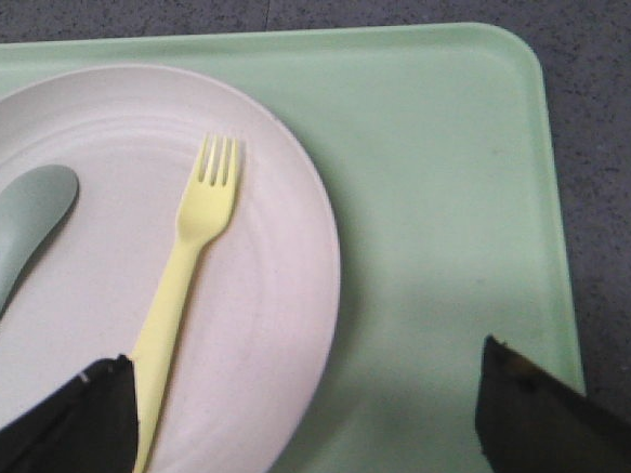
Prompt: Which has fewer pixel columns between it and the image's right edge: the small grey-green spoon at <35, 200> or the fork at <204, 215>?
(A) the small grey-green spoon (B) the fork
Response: (B)

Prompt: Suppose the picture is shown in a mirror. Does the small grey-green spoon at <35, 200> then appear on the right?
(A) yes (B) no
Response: (A)

